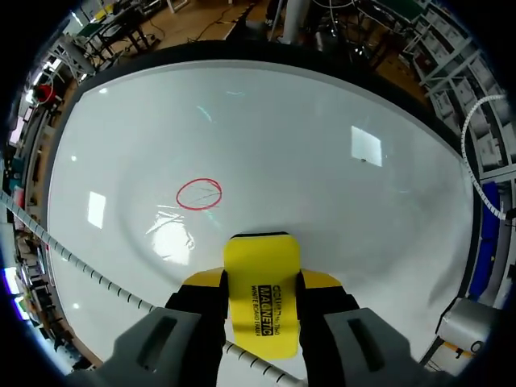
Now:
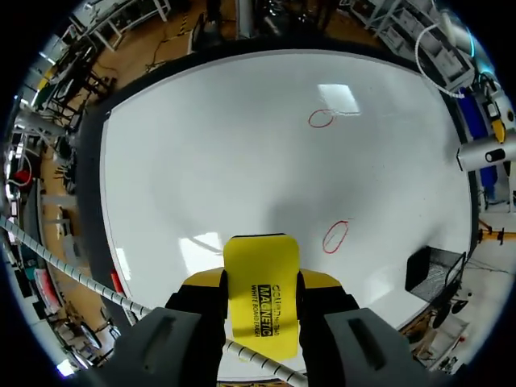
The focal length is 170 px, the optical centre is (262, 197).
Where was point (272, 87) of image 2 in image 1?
[167, 122]
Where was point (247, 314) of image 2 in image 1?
moved
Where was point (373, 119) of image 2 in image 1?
[312, 225]
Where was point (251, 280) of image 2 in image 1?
moved
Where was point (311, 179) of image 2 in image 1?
[149, 270]
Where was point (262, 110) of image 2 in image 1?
[138, 155]
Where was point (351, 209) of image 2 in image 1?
hidden
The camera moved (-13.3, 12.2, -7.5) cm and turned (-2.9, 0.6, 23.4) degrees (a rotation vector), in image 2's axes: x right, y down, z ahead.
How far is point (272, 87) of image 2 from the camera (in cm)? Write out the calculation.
Same point in image 1: (167, 122)
Lens distortion: too large to triangulate
Depth by eye ≈ 20.8 cm
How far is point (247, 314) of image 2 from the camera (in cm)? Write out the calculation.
Same point in image 1: it moved, so can't triangulate
Depth by eye ≈ 8.9 cm
